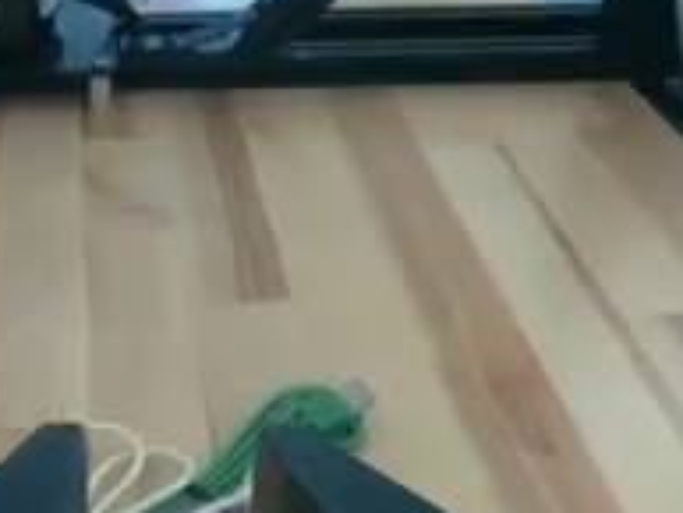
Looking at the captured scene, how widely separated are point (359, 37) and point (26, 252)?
28.9 centimetres

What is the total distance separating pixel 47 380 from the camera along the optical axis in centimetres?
44.3

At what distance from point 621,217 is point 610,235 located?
22mm

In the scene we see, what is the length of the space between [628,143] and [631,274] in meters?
0.136

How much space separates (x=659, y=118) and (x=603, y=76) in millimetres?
53

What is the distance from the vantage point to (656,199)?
0.617 metres

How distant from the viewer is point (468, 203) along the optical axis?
1.960 ft

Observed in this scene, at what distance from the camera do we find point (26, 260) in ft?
1.686

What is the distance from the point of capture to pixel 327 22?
0.724 metres

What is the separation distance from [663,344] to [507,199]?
12.4 cm

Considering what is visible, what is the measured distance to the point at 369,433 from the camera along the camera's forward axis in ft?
1.445

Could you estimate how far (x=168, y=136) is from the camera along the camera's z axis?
63.2 cm

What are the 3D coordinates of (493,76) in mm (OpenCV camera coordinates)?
(85, -107, 722)

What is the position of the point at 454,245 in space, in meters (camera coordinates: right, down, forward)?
(0.049, -0.005, 0.563)

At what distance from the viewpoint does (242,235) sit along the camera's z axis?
0.551m

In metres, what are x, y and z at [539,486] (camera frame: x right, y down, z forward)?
(0.066, 0.081, 0.427)

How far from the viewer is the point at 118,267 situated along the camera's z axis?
20.43 inches

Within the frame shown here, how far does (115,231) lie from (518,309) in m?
0.185
